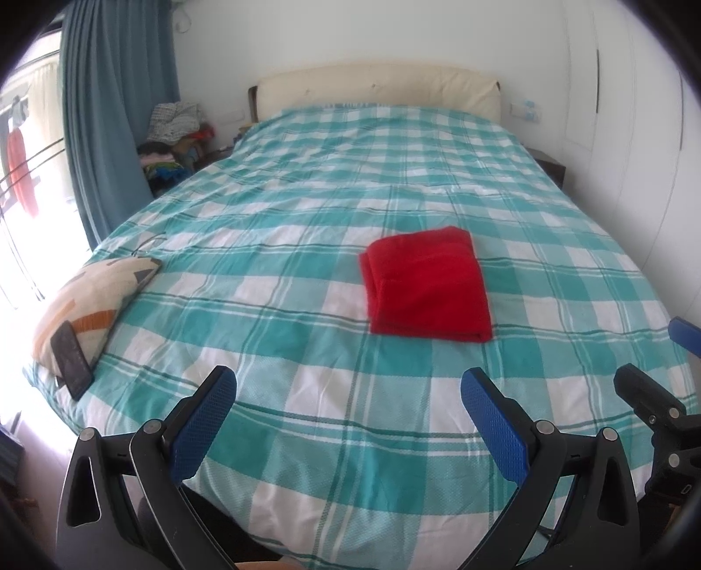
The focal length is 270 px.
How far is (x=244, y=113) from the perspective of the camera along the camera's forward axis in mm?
1701

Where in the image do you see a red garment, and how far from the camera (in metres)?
(427, 284), 0.411 metres

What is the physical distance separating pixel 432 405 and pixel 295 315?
247 mm

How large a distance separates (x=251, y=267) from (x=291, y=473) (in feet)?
1.311

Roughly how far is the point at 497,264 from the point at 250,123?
1.910 m

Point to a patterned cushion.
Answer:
(88, 303)

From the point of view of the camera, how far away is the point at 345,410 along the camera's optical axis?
0.986 ft

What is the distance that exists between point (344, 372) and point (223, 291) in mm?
291

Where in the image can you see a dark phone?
(72, 360)

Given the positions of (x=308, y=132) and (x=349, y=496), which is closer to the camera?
(x=349, y=496)

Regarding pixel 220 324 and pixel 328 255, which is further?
pixel 328 255

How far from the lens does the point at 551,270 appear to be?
447mm

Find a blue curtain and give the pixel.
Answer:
(110, 132)

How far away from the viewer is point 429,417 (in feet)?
0.936

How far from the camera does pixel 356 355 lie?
0.365 m

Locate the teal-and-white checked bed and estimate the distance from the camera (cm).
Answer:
[307, 342], 38.4 cm

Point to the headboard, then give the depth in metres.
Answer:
(377, 88), 1.319 metres

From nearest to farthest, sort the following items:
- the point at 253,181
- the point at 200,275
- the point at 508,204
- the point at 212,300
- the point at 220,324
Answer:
1. the point at 220,324
2. the point at 212,300
3. the point at 200,275
4. the point at 508,204
5. the point at 253,181

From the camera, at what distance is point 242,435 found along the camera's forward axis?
269mm

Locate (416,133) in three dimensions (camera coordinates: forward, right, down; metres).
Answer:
(1.237, 0.368, -0.840)

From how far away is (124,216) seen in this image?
1293 mm

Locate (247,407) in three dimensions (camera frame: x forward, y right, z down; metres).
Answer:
(0.309, -0.128, 0.149)

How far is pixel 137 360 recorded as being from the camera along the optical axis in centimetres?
35.8
